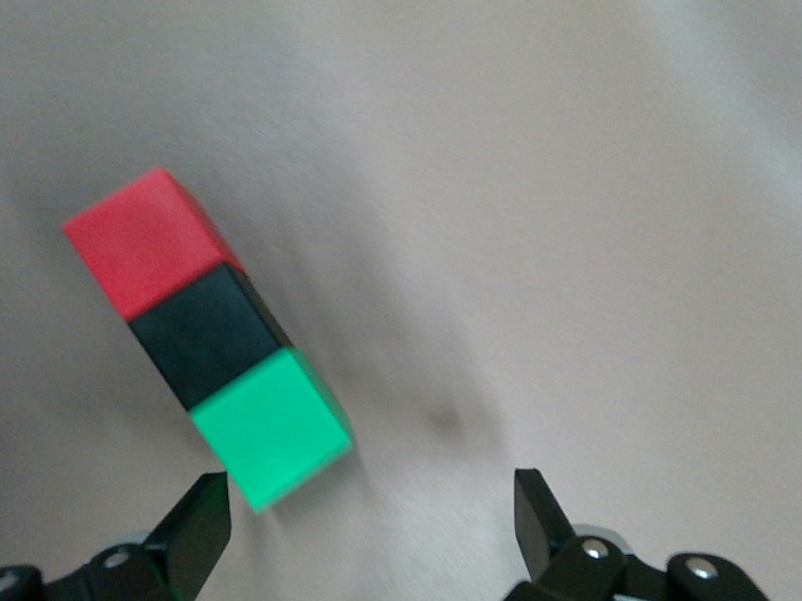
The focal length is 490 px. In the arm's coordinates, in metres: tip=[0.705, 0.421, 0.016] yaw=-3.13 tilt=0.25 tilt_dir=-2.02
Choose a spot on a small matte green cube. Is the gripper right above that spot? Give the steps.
Small matte green cube: at (273, 425)
Going straight down, the gripper lands at: (369, 466)
Gap right in the image ≈ -0.030 m
Gap up in the image ≈ 0.022 m
Image right, in the arm's axes = (cos(yaw), sin(yaw)) = (cos(-3.13), sin(-3.13)) = (-1.000, -0.012)
Image up, in the arm's axes = (-sin(yaw), cos(yaw)) = (0.012, -1.000)
Move = gap right × image right + gap up × image up = -0.030 × (-1.000, -0.012) + 0.022 × (0.012, -1.000) = (0.030, -0.022) m
New position = tip + move = (0.705, 0.421) + (0.030, -0.022) = (0.735, 0.399) m
Length of the move = √(0.030² + (-0.022)²) = 0.037 m
Lined up (within 0.02 m)? 0.037 ≥ 0.02, so no
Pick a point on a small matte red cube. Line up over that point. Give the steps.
Small matte red cube: at (145, 241)
Going straight down, the gripper lands at: (369, 466)
Gap right in the image ≈ -0.068 m
Gap up in the image ≈ 0.077 m
Image right, in the arm's axes = (cos(yaw), sin(yaw)) = (cos(-3.13), sin(-3.13)) = (-1.000, -0.012)
Image up, in the arm's axes = (-sin(yaw), cos(yaw)) = (0.012, -1.000)
Move = gap right × image right + gap up × image up = -0.068 × (-1.000, -0.012) + 0.077 × (0.012, -1.000) = (0.069, -0.076) m
New position = tip + move = (0.705, 0.421) + (0.069, -0.076) = (0.774, 0.345) m
Length of the move = √(0.069² + (-0.076)²) = 0.103 m
Lined up before the move (within 0.02 m)? 0.103 ≥ 0.02, so no
